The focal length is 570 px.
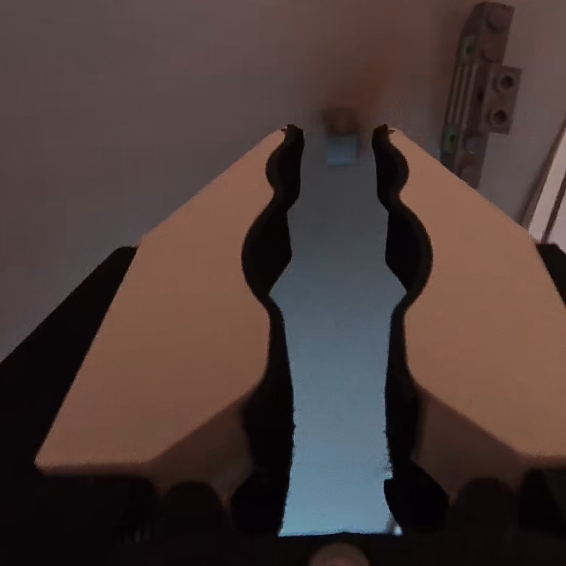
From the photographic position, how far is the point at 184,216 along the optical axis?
0.341 feet

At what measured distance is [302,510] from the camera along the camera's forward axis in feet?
0.652

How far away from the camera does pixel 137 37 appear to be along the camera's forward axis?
149 millimetres

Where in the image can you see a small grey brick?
(341, 147)

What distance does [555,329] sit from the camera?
0.078 m

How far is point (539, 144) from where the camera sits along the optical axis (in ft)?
0.514

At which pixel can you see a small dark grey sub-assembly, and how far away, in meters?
(481,91), 0.129 meters

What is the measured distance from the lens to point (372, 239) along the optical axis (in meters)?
0.168
